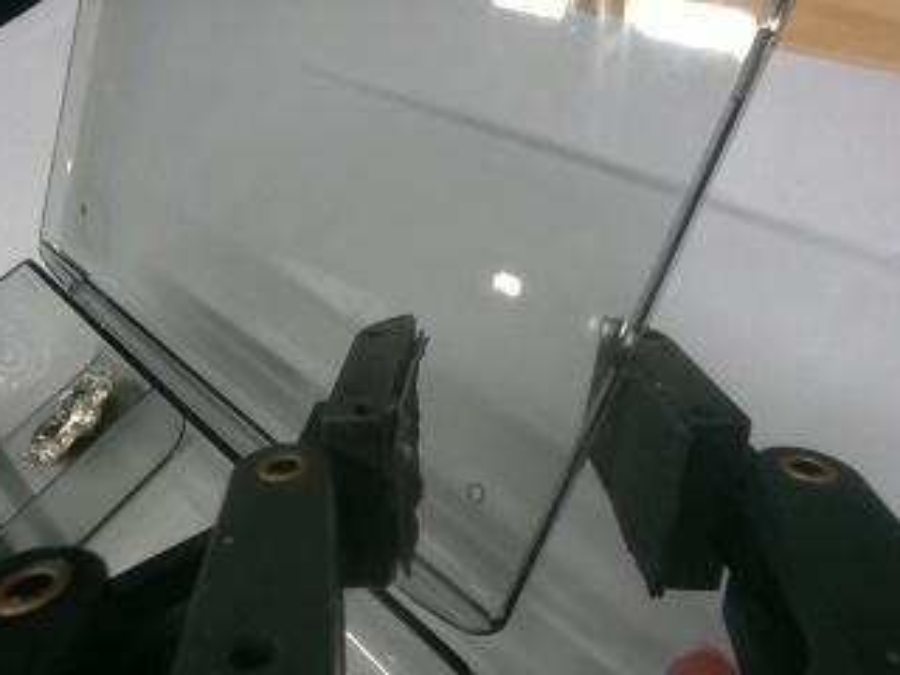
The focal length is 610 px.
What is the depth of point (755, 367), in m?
0.165
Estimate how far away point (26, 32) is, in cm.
41.1
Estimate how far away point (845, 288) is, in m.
0.172
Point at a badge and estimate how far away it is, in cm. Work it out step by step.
Position in the image: (68, 414)
Edges: (32, 458), (111, 379)
Size in the image = √((111 - 32)² + (458 - 379)²) = 112 px
Actual size ≈ 3.2 cm
Depth = focal length × actual size / size in the image = 610 × 3.2 / 112 = 17.4 cm
